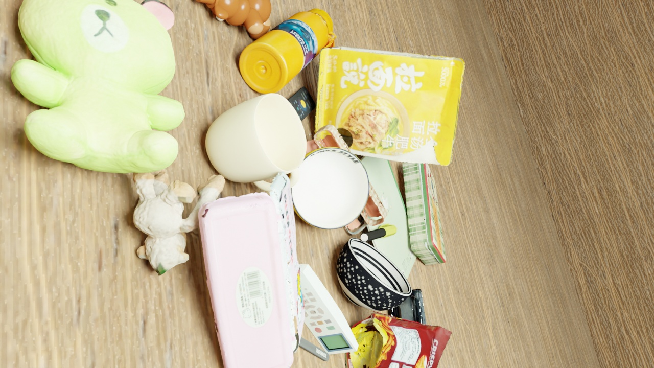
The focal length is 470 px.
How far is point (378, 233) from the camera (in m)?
0.770
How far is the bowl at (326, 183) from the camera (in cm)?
68.4
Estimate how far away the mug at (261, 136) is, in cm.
57.5
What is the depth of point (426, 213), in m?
0.954
